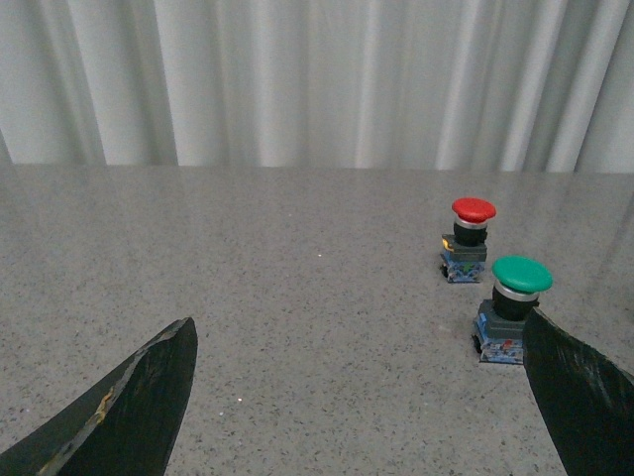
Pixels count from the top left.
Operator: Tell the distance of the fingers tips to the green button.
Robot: Looks like 210 mm.
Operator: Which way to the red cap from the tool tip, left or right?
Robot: Looks like right.
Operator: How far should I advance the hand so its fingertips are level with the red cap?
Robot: Around 243 mm forward.
